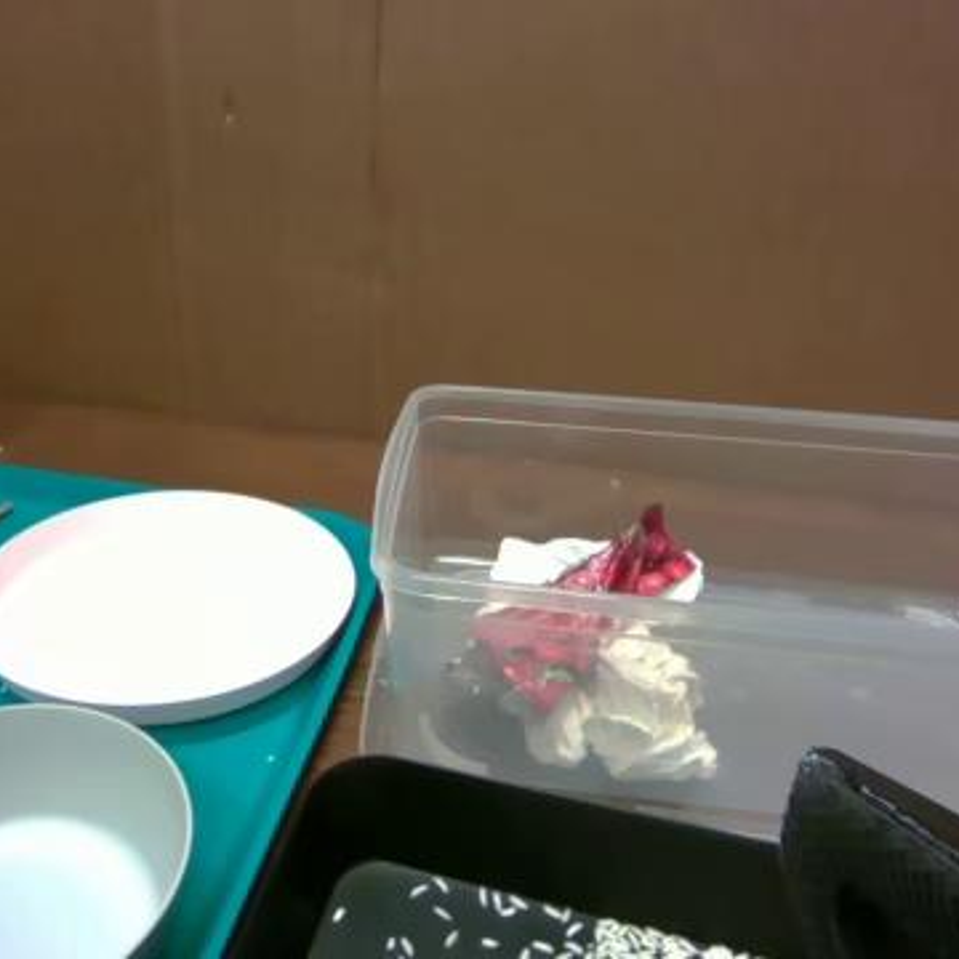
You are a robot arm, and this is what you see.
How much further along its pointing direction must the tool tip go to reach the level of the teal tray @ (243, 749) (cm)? 20.0 centimetres.
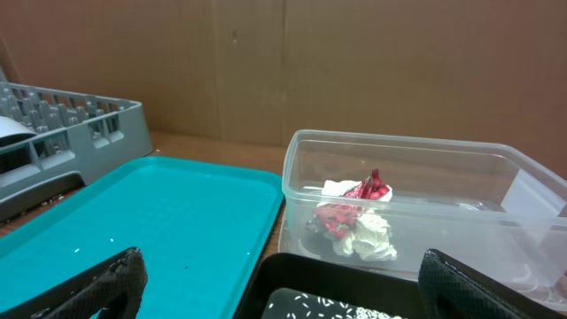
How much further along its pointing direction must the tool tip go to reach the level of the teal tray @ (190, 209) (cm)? 27.8 centimetres.
